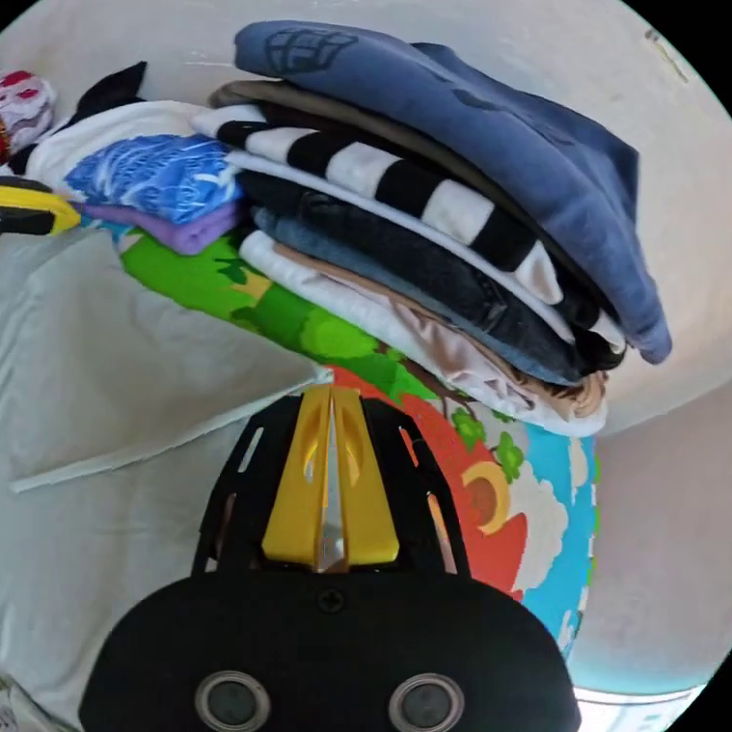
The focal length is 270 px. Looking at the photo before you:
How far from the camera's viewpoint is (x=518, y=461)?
1.106 feet

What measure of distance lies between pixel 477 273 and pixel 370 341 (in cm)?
15.4

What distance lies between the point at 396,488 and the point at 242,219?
40.0 cm

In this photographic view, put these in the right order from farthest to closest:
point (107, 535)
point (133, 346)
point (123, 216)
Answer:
point (123, 216), point (133, 346), point (107, 535)

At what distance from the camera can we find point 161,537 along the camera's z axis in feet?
0.478

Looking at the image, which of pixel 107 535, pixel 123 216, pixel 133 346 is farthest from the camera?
pixel 123 216

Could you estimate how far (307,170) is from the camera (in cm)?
19.7

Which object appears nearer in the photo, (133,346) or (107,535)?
(107,535)

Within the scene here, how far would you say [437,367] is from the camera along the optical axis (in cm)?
32.6

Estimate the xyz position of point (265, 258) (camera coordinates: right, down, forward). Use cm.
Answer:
(-11.6, -13.0, 29.7)

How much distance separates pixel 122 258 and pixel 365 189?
315mm

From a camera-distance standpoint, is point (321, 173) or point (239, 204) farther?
point (239, 204)

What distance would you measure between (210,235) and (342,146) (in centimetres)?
21.1

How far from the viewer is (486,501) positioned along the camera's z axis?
0.937 feet

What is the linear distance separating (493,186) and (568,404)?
0.916 ft

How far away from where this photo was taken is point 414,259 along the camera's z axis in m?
0.233

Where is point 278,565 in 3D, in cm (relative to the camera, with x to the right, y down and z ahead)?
(-2.0, 4.8, 5.2)

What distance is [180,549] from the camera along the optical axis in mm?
148

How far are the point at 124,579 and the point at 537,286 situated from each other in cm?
40.4

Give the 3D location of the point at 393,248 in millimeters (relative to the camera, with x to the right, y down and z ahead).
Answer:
(27, -105, 232)

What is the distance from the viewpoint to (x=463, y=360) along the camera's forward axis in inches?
11.23

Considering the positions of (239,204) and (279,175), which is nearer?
(279,175)

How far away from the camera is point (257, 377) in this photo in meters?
0.238
